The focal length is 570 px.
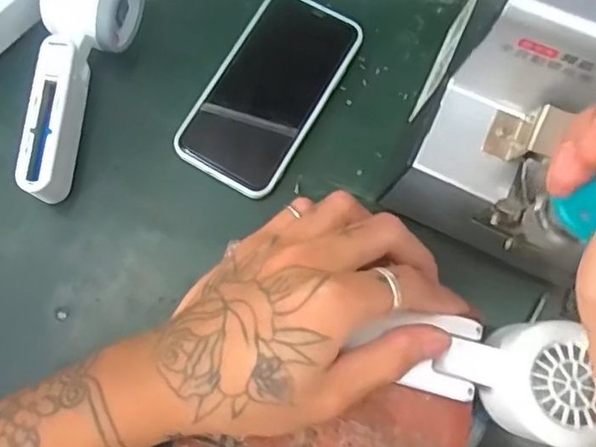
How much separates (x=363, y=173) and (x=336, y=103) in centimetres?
5.3

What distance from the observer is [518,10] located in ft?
0.855

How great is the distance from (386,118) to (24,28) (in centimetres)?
26.1

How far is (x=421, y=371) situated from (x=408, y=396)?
2.4 cm

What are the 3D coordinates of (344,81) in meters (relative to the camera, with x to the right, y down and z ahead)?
(0.031, -0.099, 0.401)

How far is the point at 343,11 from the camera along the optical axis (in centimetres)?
41.2

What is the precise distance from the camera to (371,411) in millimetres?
315

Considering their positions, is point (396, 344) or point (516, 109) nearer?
point (396, 344)

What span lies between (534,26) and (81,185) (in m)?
0.274

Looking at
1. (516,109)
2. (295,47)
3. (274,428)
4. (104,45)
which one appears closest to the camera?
(274,428)

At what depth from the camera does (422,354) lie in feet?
0.951

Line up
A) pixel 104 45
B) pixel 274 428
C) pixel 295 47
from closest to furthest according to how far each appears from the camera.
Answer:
pixel 274 428 → pixel 104 45 → pixel 295 47

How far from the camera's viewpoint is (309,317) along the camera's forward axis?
25.4 centimetres

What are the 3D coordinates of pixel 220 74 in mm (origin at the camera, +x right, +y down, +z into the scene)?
(-53, -102, 384)

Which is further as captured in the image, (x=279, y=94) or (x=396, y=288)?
(x=279, y=94)

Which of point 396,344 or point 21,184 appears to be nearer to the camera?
point 396,344

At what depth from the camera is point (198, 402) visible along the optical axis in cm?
25.5

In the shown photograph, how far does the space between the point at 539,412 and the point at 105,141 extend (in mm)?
288

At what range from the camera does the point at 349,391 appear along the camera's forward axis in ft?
0.890

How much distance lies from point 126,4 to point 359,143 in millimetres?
185

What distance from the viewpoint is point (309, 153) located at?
386mm

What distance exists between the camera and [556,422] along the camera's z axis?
0.289m

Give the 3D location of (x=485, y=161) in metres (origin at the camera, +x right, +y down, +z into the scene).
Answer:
(0.095, -0.033, 0.311)
